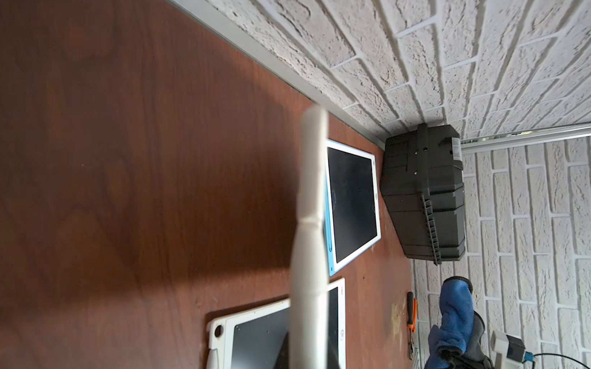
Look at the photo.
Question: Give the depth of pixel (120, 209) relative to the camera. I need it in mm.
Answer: 142 millimetres

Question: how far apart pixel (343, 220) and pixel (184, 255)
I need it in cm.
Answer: 26.4 centimetres

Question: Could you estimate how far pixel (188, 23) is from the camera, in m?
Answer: 0.195 metres

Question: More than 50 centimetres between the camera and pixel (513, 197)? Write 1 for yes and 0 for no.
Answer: 1

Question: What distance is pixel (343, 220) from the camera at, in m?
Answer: 0.382 metres

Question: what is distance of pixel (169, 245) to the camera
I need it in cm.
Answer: 16.1 centimetres

